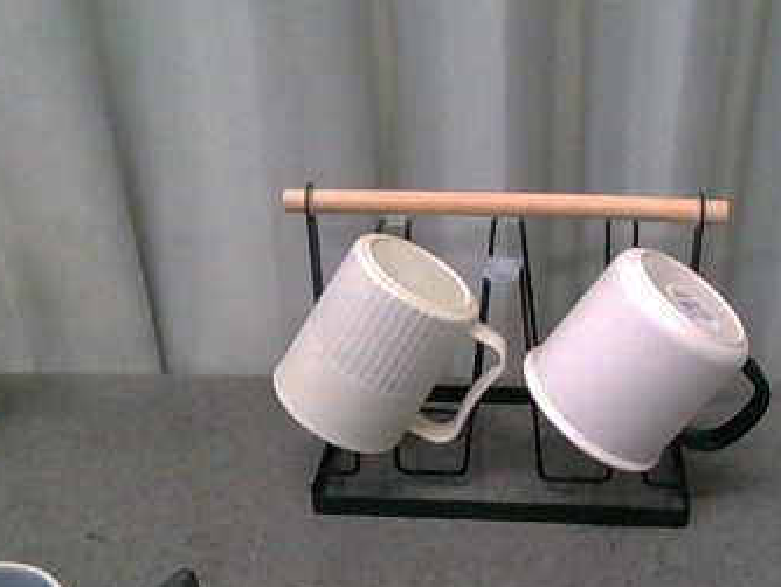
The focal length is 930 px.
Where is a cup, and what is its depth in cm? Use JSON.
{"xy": [384, 328], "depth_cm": 47.5}
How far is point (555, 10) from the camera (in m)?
0.601
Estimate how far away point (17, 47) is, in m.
0.566
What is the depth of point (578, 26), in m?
0.612
